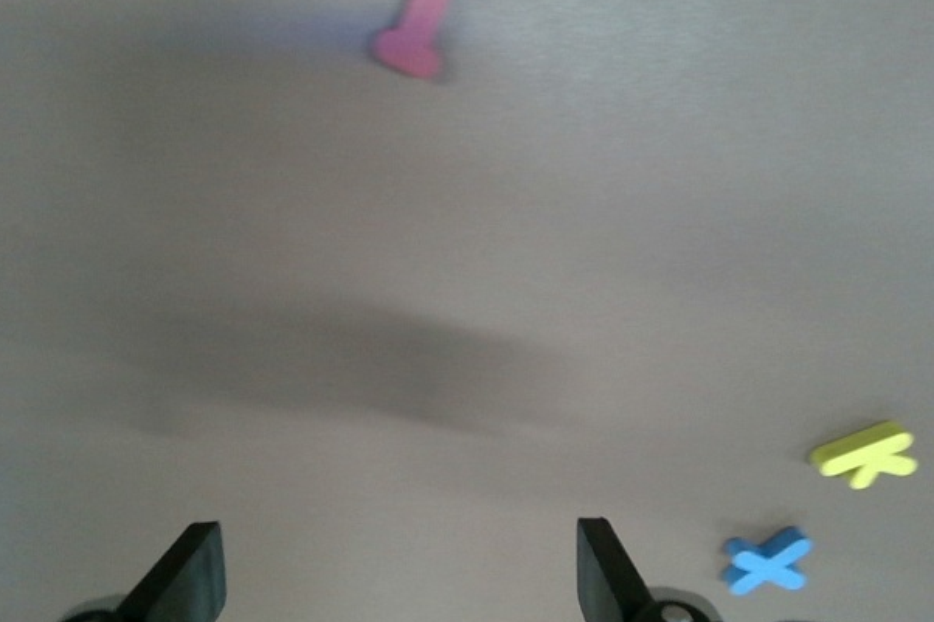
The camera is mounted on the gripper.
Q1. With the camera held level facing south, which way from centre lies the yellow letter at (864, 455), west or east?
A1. West.

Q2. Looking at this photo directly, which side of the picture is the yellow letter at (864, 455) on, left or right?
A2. Right.

